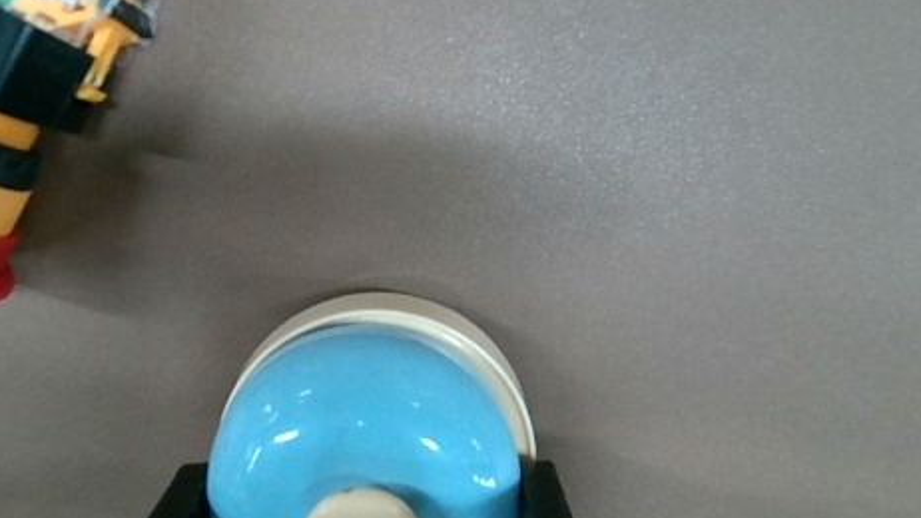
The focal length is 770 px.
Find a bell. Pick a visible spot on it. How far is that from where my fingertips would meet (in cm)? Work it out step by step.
Where the fingertips would meet: at (366, 497), depth ≈ 16.4 cm
Bell: at (367, 501), depth ≈ 12.2 cm
Forward = object depth − fingertip depth = 12.2 − 16.4 = -4.2 cm
Right of the fingertips ≈ 0.3 cm
Down from the fingertips ≈ -1.5 cm
Distance = √(forward² + right² + down²) = √((-4.2)² + 0.3² + (-1.5)²) = 4.5 cm
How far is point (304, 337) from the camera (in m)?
0.14
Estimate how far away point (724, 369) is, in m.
0.17
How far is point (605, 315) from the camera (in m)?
0.17
